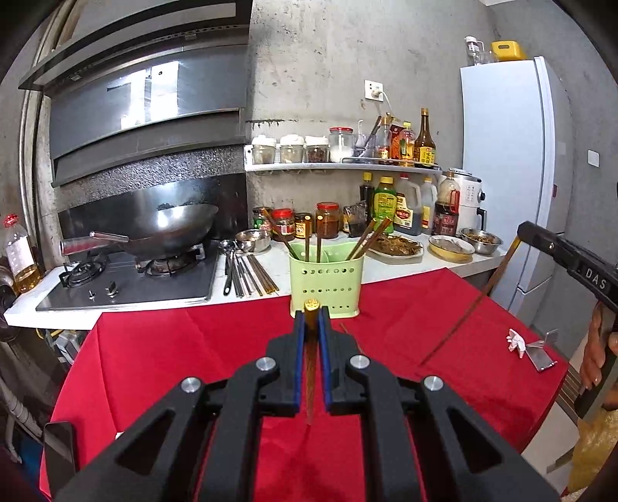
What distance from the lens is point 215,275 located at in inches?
25.44

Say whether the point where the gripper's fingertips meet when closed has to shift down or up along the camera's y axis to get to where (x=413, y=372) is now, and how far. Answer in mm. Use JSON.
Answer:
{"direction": "down", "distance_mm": 149}

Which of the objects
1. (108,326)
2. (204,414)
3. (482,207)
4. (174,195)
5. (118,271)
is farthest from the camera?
(482,207)

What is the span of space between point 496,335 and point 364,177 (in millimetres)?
750

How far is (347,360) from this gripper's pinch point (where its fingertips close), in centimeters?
5.2

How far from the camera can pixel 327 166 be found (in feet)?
2.471

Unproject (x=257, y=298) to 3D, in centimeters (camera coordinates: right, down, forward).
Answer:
(-11.8, 8.9, 54.5)

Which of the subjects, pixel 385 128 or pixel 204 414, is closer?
pixel 204 414

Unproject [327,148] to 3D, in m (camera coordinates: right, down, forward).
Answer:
(0.068, -0.393, 0.771)

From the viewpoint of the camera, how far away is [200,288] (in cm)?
56.4

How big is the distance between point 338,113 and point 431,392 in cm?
97.3

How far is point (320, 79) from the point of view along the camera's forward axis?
728 mm

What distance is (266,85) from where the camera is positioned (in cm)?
69.6

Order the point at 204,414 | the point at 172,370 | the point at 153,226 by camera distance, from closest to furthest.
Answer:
the point at 204,414
the point at 172,370
the point at 153,226

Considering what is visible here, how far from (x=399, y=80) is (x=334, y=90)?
13.14 inches

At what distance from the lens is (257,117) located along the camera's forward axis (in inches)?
29.29

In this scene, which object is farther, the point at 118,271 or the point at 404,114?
the point at 404,114

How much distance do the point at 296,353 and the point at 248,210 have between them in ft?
2.816

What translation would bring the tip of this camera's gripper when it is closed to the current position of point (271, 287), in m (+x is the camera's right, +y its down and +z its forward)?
(-0.091, 0.032, 0.455)

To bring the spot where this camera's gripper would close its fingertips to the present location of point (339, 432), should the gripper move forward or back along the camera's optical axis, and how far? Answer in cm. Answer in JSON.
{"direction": "forward", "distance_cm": 11.7}

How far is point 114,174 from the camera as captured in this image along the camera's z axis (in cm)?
65.9

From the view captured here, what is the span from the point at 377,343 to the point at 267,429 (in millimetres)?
244

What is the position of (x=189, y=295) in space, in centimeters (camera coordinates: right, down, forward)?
(-29.3, 8.6, 53.2)

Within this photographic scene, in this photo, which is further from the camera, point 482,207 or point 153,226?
point 482,207

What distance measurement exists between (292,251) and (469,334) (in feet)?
1.322

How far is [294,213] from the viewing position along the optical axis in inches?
36.39

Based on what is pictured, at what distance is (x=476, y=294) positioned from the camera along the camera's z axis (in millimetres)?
521
